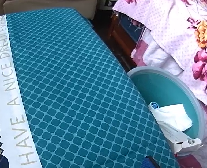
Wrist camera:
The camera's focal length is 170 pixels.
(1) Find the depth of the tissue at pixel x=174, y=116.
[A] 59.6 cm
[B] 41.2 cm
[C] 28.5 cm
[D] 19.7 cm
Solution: [B]
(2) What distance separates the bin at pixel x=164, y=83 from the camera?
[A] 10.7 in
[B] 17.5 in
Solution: [B]
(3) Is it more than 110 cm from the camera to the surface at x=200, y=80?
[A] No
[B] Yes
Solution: [A]
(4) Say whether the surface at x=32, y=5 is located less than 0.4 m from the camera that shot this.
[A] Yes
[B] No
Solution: [B]
